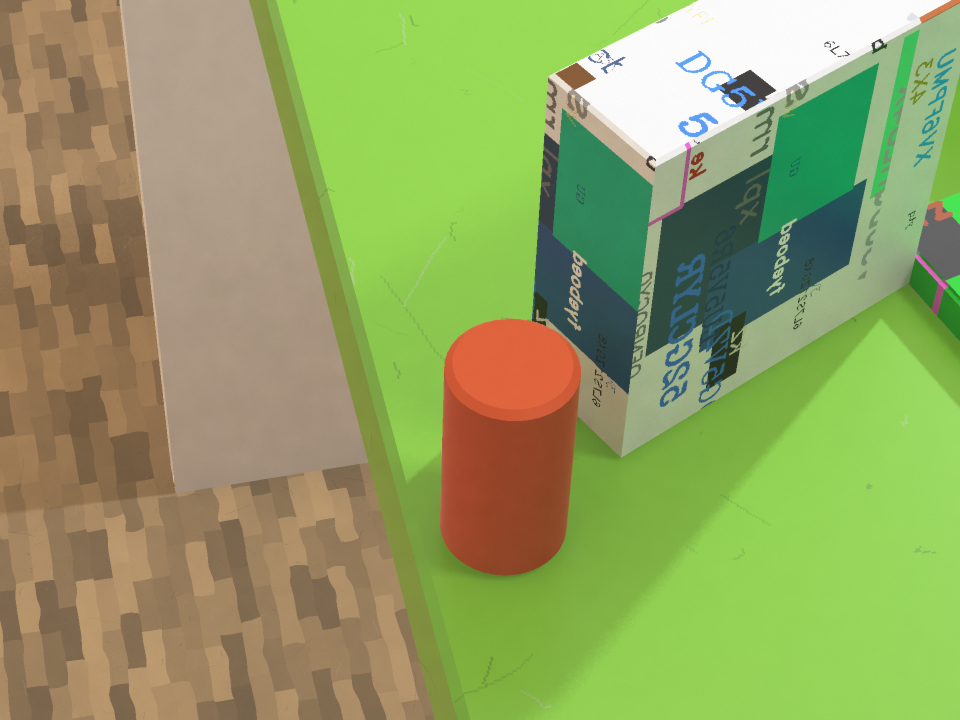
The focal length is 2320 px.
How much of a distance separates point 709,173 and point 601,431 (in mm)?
69

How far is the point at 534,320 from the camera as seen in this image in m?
0.460

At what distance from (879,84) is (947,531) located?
8.8cm

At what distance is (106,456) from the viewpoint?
4.434 ft

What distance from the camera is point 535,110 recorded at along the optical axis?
52.5cm

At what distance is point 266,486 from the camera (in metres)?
1.340

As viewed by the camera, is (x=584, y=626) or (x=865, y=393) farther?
(x=865, y=393)

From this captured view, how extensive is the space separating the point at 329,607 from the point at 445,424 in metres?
0.880

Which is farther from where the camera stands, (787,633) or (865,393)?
(865,393)

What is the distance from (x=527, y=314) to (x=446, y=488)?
6.6cm

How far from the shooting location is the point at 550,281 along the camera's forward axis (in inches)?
17.61

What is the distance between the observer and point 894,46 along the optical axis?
425mm

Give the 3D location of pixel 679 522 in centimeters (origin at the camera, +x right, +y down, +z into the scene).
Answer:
(3.8, 3.1, 44.8)

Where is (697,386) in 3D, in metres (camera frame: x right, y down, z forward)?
(0.043, 0.005, 0.459)

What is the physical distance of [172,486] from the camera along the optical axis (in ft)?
4.390

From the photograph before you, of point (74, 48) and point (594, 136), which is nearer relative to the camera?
point (594, 136)

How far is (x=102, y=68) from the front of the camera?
1.577 m
